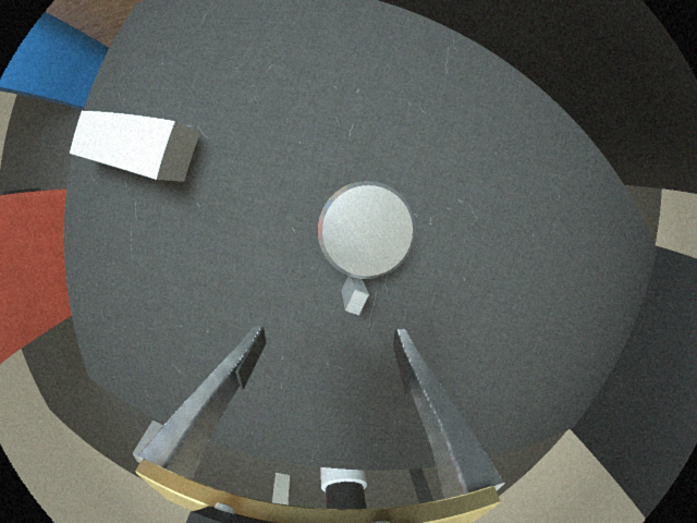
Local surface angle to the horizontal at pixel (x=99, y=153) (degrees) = 0
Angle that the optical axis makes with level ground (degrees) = 75
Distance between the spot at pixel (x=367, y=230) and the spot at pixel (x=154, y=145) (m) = 0.208
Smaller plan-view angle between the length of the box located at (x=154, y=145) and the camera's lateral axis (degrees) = 21
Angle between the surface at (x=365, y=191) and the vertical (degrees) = 88
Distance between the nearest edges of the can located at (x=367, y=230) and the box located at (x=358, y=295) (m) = 0.004
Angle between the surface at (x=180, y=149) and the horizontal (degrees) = 90
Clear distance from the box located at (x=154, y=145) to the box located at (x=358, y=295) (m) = 0.200
